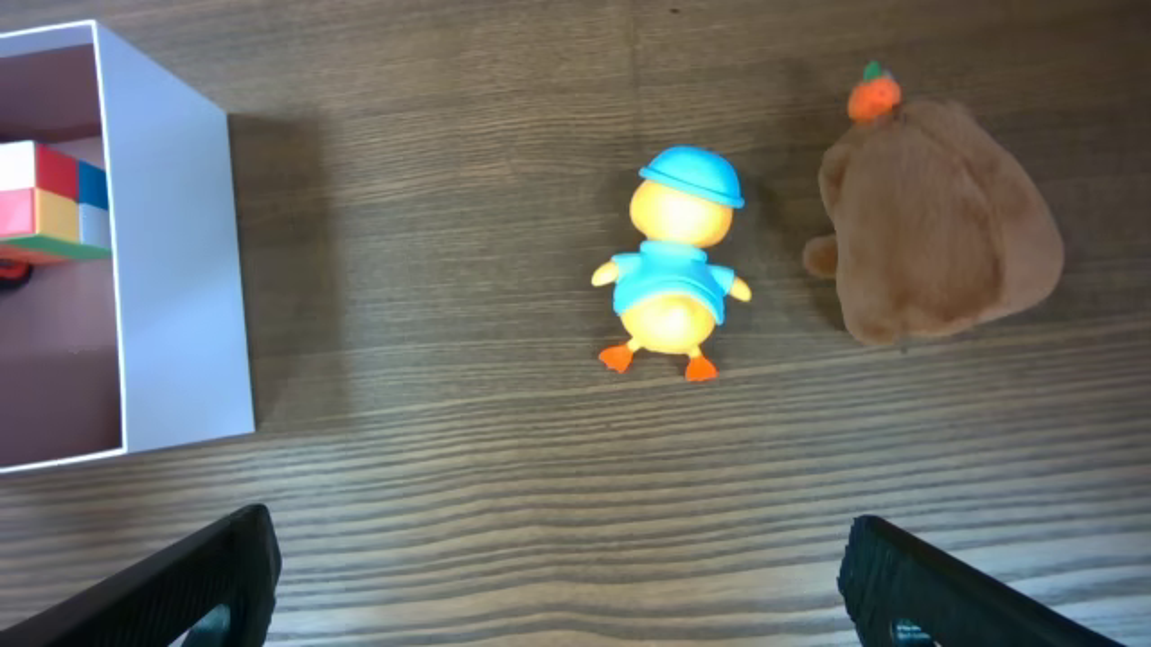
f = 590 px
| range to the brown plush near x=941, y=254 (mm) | 242 |
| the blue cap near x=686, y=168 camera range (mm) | 279 |
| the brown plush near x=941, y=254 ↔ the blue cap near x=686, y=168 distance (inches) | 4.5 |
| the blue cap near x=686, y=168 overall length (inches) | 1.6 |
